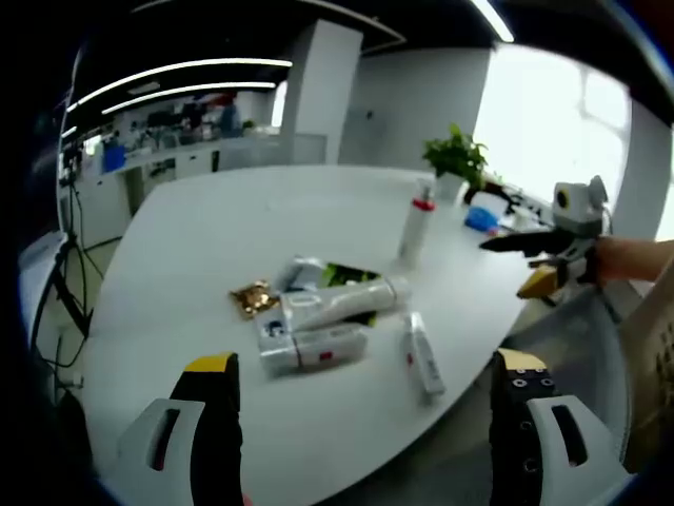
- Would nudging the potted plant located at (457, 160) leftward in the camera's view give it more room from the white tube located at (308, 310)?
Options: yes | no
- no
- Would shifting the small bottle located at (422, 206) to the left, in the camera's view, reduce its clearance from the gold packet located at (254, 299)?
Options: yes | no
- yes
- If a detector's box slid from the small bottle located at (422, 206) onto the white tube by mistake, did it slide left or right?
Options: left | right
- left
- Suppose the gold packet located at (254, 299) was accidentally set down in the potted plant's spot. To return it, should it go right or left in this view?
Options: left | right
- left
